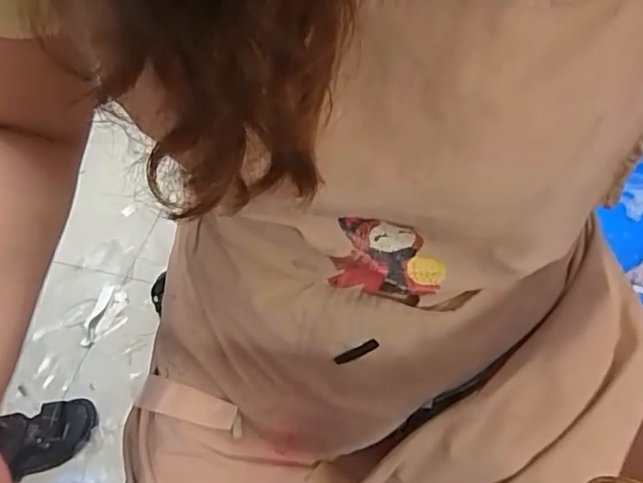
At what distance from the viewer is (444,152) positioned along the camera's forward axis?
198 mm

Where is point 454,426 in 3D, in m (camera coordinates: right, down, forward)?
(0.087, 0.122, 0.361)

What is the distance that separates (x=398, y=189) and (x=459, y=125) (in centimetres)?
3.5

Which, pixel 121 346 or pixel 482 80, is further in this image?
pixel 121 346

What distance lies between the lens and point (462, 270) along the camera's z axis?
289 mm

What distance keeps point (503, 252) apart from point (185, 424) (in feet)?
0.850

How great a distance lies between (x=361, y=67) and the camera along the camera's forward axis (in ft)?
0.664

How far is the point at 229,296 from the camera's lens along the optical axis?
14.34 inches

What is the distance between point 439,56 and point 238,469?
32.6cm

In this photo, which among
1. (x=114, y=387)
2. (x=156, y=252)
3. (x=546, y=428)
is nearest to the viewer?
(x=546, y=428)

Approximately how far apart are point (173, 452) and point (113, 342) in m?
0.775

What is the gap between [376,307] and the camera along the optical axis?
0.319 meters

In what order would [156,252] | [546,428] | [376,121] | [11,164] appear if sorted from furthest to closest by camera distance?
[156,252] → [546,428] → [11,164] → [376,121]

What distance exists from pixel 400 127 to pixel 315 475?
11.01 inches

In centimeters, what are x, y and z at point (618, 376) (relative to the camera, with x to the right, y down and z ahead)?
(20.1, 9.1, 37.9)

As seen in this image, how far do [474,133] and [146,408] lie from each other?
358mm

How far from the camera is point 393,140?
20.6 cm

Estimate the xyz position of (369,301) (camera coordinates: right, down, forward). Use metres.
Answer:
(0.028, 0.036, 0.321)

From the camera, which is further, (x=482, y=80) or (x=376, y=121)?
(x=376, y=121)

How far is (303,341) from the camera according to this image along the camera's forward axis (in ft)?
1.131

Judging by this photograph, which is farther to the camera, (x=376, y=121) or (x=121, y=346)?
(x=121, y=346)

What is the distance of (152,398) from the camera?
440 mm

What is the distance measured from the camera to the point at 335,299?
0.330 metres
